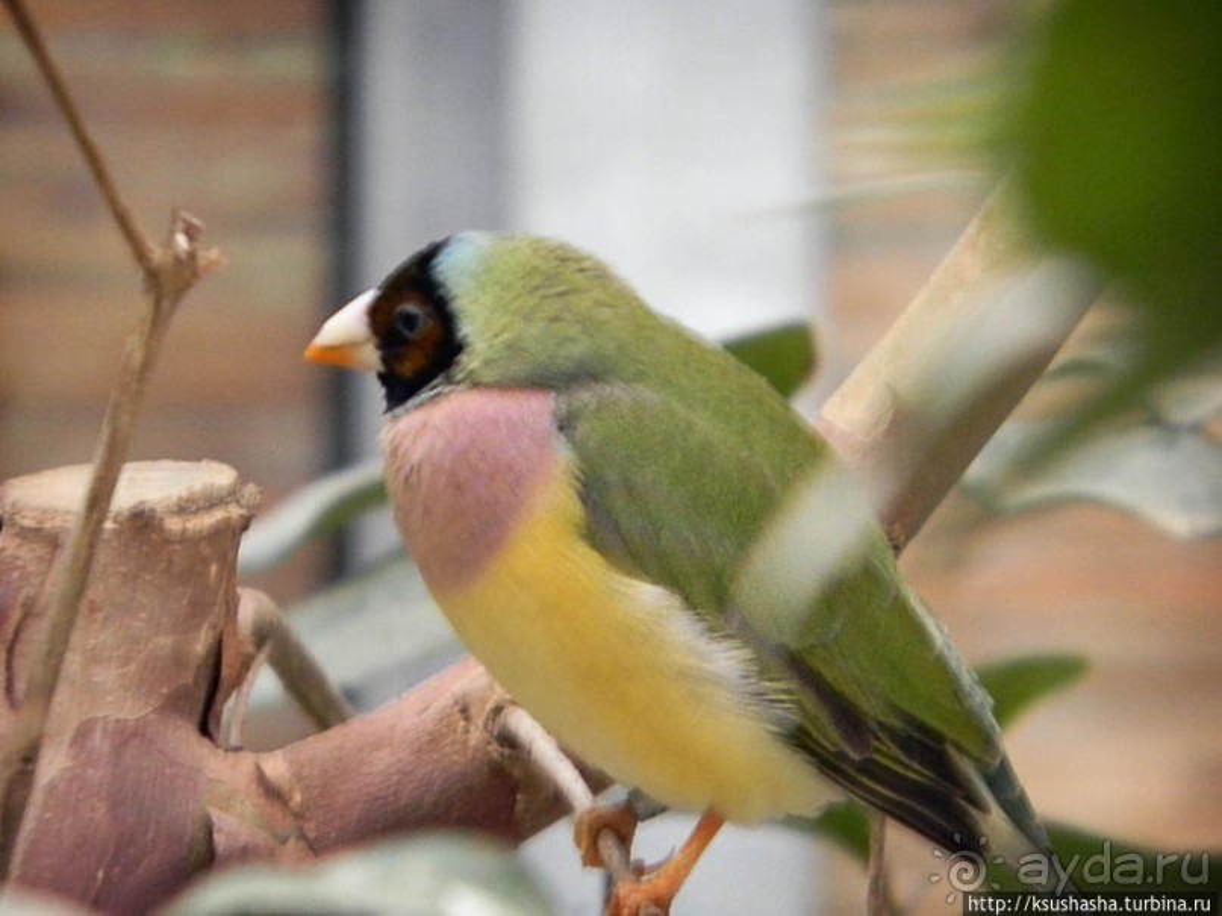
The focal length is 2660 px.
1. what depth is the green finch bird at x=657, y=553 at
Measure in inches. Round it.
13
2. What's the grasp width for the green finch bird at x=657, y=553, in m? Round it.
0.05
